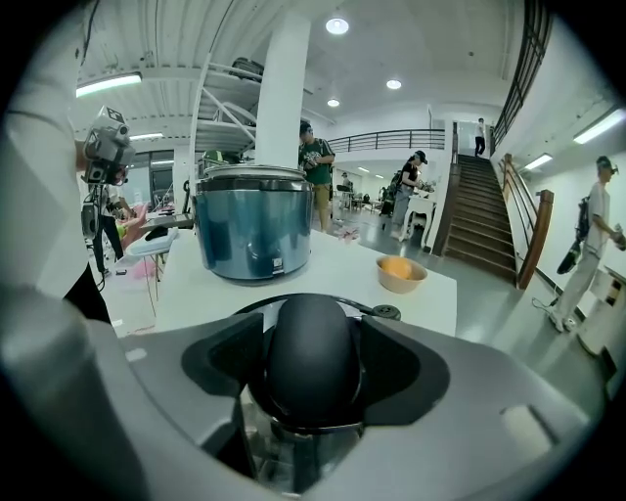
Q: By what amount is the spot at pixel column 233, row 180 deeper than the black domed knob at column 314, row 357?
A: ~12.7 cm
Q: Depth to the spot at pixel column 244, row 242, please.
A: ~22.5 cm
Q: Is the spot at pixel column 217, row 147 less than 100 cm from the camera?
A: no
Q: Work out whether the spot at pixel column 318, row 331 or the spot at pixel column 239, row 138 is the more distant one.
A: the spot at pixel column 239, row 138
